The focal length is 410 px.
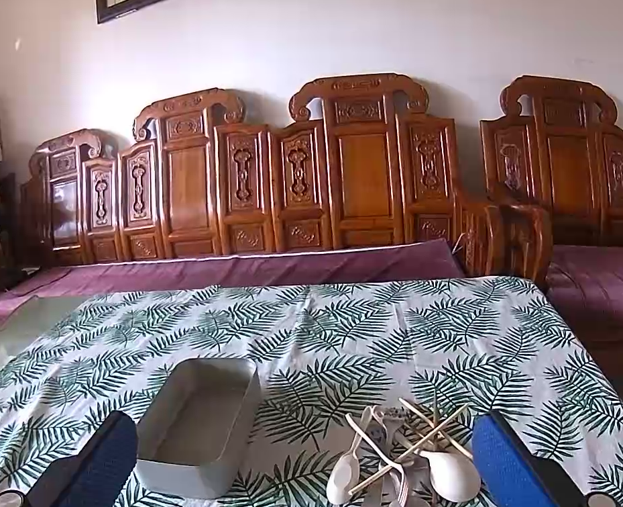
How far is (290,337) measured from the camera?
699 millimetres

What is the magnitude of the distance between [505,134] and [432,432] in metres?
1.293

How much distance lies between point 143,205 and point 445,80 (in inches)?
52.06

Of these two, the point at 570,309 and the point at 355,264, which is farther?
the point at 355,264

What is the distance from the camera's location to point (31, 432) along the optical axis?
47.1 cm

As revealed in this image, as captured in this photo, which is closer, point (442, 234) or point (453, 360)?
point (453, 360)

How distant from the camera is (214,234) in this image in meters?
1.610

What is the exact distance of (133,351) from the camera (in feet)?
2.279

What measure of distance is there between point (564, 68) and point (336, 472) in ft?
5.441

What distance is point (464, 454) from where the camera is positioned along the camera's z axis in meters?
0.399

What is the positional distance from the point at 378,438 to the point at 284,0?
5.215 feet

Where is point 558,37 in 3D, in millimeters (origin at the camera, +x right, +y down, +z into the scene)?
(975, -893, 1269)

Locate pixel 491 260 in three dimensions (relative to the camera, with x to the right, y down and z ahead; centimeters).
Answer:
(42.5, 0.8, 91.2)

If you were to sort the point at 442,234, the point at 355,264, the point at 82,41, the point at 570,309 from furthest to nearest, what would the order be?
the point at 82,41, the point at 442,234, the point at 355,264, the point at 570,309

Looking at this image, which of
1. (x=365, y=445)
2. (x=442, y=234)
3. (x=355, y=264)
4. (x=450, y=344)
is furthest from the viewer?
(x=442, y=234)

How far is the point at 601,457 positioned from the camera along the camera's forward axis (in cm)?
34.5

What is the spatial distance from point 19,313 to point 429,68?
62.88 inches

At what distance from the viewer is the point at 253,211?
157.2cm

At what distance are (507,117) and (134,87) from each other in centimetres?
153.7

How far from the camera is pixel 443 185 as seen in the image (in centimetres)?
143.7

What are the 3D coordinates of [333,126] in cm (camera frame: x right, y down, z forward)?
(8.2, -47.3, 149.1)

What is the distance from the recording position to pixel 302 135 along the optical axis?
1.518 meters

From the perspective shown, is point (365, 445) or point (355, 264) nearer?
point (365, 445)
